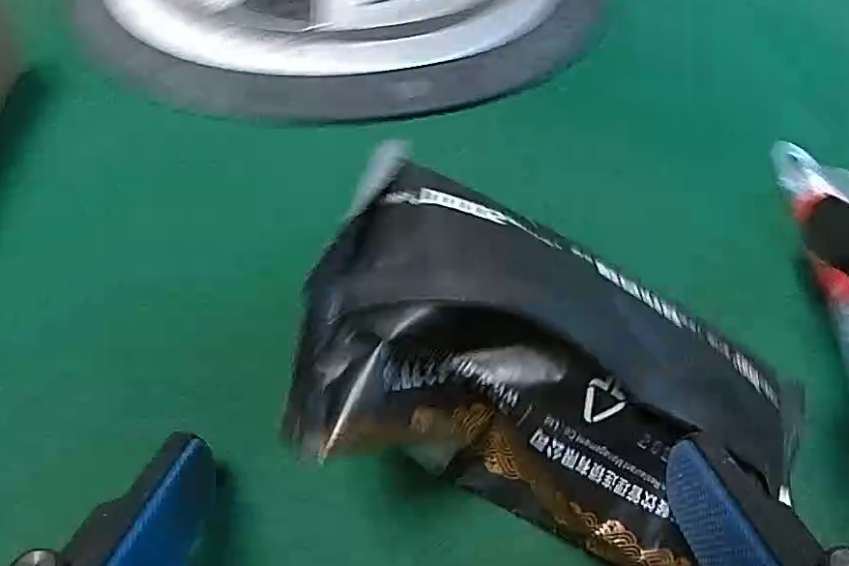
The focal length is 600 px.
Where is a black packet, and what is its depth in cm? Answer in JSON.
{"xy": [462, 338], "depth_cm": 10.7}
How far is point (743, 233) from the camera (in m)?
0.17
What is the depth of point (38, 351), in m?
0.12
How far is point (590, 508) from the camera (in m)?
0.11
